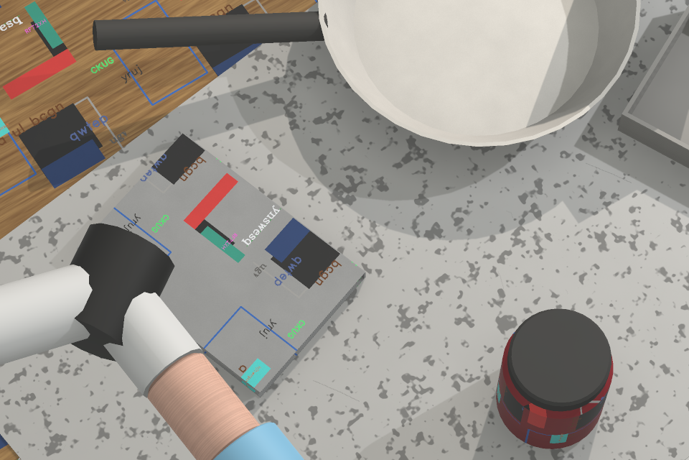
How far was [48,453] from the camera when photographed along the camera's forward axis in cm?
180.3

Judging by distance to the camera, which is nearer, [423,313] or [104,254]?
[104,254]

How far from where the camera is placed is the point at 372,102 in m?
1.86

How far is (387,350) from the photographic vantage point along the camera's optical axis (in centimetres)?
183.4

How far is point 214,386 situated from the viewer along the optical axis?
1637 mm

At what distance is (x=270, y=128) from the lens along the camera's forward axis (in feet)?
6.23

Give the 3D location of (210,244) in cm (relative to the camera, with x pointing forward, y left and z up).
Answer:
(185.1, 9.7, -1.1)

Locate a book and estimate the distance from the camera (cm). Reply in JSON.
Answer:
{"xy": [235, 263], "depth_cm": 184.6}

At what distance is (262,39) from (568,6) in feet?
0.79

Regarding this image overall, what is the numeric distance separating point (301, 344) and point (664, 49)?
35.2 cm

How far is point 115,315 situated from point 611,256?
0.41 meters

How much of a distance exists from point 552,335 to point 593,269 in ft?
0.44

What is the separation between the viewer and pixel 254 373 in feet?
5.95

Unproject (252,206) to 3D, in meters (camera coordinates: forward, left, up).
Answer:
(1.863, 0.067, 0.017)

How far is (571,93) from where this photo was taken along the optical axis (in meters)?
1.91

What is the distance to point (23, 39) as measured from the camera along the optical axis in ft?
6.32

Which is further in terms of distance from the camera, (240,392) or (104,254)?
(240,392)
